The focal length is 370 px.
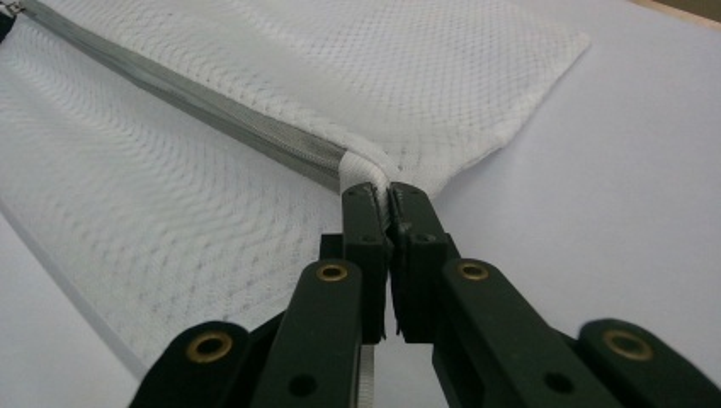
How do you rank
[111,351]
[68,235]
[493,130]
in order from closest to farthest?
[111,351], [68,235], [493,130]

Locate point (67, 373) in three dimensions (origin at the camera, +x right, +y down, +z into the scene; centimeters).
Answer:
(-10.4, 6.1, 13.1)

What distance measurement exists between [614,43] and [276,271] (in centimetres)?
31.2

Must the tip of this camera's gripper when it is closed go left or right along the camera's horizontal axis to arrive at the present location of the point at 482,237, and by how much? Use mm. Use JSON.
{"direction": "right", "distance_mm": 48}

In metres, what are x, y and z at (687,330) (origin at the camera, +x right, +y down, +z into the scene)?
(0.134, 0.052, 0.151)

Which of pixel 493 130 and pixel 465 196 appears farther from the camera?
pixel 493 130

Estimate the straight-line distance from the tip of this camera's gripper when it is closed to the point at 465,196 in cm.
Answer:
8.6

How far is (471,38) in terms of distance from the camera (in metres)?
0.277

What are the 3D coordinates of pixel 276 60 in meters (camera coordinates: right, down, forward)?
(-0.056, -0.095, 0.246)

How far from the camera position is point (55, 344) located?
0.449ft

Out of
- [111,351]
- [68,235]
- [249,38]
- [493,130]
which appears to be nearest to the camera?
[111,351]

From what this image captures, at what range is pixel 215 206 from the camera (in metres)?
0.170

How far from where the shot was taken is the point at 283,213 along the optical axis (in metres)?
0.164

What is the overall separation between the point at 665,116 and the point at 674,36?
4.67 inches

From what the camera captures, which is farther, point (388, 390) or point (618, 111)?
point (618, 111)

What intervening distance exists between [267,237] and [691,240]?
201 mm

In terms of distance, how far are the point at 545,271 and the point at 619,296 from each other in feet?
0.105

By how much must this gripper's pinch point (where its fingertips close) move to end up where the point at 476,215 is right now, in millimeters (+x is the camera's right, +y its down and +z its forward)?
(48, -1, 67)

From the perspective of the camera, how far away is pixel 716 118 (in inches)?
9.33

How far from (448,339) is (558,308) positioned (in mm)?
107

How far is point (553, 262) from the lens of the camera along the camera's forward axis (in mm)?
166

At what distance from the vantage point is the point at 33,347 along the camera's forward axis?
13.6 centimetres

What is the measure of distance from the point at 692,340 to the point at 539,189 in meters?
0.086

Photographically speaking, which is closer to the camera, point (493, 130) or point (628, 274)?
point (628, 274)

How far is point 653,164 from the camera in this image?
8.19 inches

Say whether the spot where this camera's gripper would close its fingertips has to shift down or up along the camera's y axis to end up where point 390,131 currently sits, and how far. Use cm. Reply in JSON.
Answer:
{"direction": "up", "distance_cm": 4.6}

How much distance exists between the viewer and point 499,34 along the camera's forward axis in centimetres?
28.3
